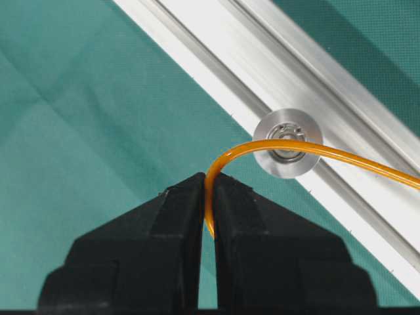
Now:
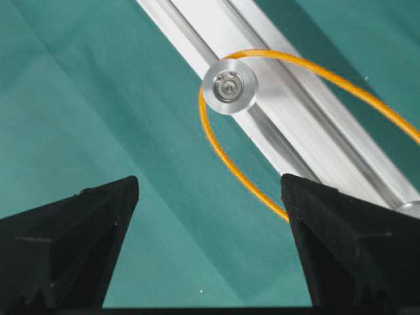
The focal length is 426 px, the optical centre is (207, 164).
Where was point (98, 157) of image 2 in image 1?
[117, 218]
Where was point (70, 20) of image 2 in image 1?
[65, 60]
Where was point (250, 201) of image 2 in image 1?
hidden
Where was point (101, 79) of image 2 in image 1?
[110, 127]
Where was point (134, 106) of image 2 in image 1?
[154, 155]
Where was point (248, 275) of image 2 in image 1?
out of view
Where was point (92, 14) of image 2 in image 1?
[90, 50]
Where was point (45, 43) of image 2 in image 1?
[38, 90]
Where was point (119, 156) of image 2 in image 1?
hidden
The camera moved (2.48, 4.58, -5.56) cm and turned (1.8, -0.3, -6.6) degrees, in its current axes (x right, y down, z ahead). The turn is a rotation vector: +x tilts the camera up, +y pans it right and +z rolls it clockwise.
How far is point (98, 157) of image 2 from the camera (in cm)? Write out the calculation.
In image 1: (117, 218)
Lens distortion: small
With the camera's turn undone = (117, 218) rotated by (-1.8, 0.3, 6.6) degrees = (113, 221)
Parallax in y = 221 - 157 = 64 px
Pixels from centre = 221 - 164 = 57 px
Depth = (focal length * move down - pixels from centre * move ahead) / parallax = (426 * 4.58 - 57 * (-5.56)) / 64 = (1951.08 - (-316.92)) / 64 = 2268 / 64 = 35.4 cm
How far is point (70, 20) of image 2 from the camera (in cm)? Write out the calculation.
In image 1: (65, 60)
Lens distortion: small
With the camera's turn undone = (65, 60) rotated by (-1.8, 0.3, 6.6) degrees = (81, 59)
Parallax in y = 59 - 20 = 39 px
Pixels from centre = 59 - 164 = -105 px
Depth = (focal length * move down - pixels from centre * move ahead) / parallax = (426 * 4.58 - (-105) * (-5.56)) / 39 = (1951.08 - 583.8) / 39 = 1367.28 / 39 = 35.1 cm
